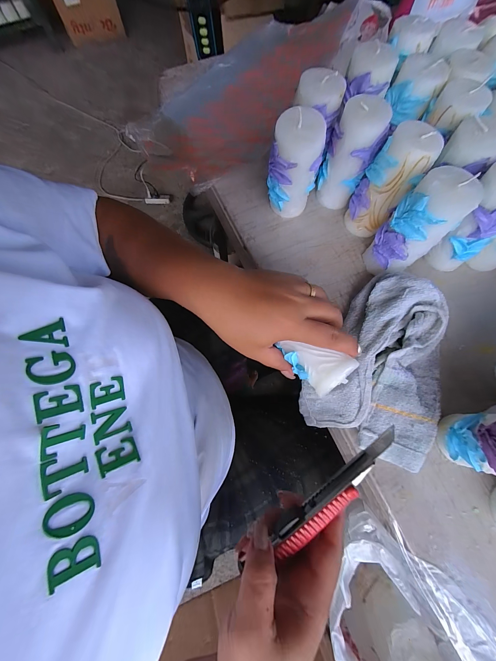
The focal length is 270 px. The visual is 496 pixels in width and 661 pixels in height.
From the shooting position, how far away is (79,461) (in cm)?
15.3

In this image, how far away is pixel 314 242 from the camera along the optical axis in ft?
1.106

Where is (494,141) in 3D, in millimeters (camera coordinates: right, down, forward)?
(228, -175, 246)

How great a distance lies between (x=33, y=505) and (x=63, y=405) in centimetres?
4.8

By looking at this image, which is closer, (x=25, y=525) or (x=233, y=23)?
(x=25, y=525)

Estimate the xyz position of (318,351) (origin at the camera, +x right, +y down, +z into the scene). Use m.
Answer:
(0.062, 0.018, 0.232)

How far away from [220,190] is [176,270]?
187 mm

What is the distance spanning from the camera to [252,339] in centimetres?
22.8

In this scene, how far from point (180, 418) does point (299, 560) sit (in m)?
0.139

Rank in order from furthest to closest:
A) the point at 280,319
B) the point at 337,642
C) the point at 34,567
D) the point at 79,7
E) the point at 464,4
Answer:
1. the point at 79,7
2. the point at 464,4
3. the point at 337,642
4. the point at 280,319
5. the point at 34,567

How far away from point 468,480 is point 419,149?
0.311 meters

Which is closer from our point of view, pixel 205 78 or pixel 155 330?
pixel 155 330

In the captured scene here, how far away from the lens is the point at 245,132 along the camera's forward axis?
38.5 centimetres

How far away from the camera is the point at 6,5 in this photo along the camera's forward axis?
1.402m

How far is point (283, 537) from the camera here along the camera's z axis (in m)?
0.198

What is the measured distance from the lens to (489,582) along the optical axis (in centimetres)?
23.1

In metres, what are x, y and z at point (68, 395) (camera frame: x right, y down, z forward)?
(-0.104, 0.038, 0.154)

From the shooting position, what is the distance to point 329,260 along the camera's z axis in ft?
1.073

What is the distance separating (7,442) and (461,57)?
0.512 m

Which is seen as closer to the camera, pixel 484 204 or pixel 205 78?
pixel 484 204

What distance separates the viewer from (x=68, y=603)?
0.128 m

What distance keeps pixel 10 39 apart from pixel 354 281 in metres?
2.546

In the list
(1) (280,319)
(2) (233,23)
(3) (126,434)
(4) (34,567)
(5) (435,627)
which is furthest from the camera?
(2) (233,23)
